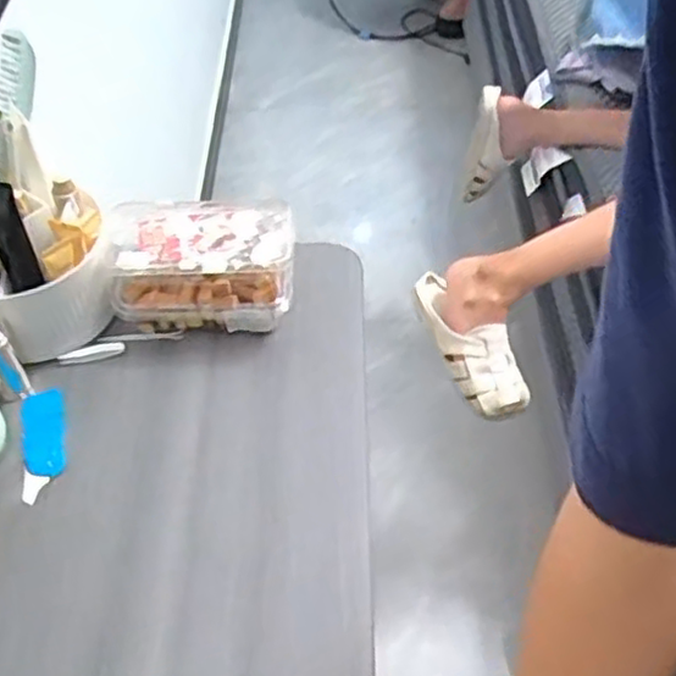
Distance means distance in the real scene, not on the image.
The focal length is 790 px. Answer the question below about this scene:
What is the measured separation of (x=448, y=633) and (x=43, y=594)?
885 mm

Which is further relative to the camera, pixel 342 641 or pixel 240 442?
pixel 240 442

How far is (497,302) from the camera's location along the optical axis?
1030 mm

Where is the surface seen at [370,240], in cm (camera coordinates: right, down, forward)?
(7.9, -23.7, 196.9)

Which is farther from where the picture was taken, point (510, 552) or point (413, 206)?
point (413, 206)

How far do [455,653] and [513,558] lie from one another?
0.696 ft

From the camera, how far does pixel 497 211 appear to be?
169.0 centimetres

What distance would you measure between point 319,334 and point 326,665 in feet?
0.93

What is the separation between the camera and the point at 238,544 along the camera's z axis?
0.56 meters

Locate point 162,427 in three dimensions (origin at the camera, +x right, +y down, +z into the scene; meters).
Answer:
(-0.139, 0.071, 0.617)

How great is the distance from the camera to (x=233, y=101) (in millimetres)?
2243

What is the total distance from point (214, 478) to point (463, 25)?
2.13 meters

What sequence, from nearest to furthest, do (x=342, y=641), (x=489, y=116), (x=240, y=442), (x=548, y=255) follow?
(x=342, y=641)
(x=240, y=442)
(x=548, y=255)
(x=489, y=116)

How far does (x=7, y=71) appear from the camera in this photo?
2.114ft

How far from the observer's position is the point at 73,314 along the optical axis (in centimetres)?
63.9

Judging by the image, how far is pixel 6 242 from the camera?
1.949 feet

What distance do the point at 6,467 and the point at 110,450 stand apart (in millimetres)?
78

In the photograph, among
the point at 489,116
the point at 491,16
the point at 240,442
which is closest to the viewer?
the point at 240,442

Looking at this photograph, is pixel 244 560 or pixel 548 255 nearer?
pixel 244 560

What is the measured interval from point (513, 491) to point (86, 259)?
3.481 ft

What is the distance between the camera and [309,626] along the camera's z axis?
1.663 feet

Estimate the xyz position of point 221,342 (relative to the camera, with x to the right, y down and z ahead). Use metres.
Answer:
(-0.099, 0.004, 0.666)

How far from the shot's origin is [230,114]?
2.21 meters
